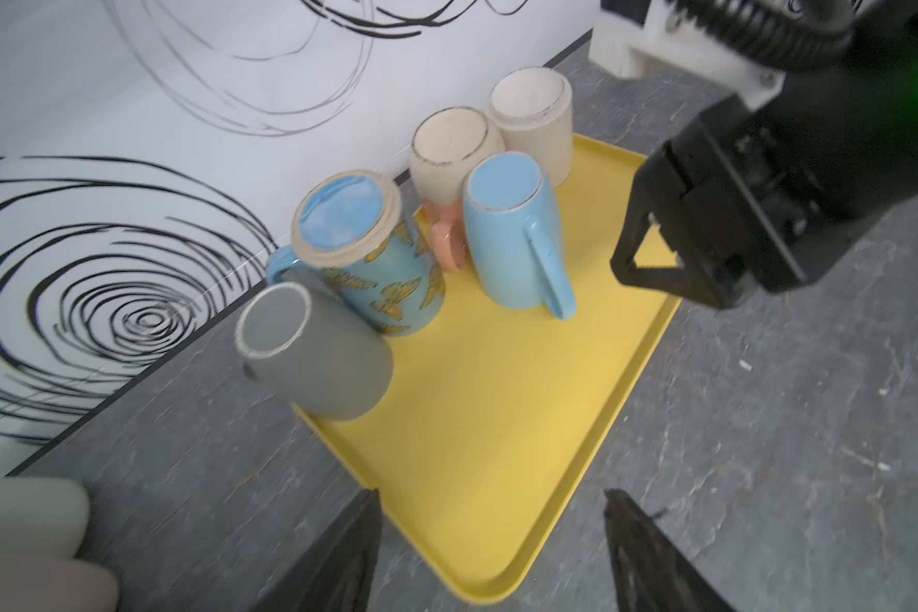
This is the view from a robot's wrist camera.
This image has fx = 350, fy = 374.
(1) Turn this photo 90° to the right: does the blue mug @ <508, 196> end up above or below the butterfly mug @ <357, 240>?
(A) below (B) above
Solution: A
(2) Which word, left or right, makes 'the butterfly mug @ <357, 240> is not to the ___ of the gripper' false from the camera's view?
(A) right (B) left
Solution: B
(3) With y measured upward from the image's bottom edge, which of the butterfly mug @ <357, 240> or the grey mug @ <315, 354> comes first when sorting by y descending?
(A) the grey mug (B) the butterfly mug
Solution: B
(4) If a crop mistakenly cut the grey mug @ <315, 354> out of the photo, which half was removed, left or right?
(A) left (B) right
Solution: A
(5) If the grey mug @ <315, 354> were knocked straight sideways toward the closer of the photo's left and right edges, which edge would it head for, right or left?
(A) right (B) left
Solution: B
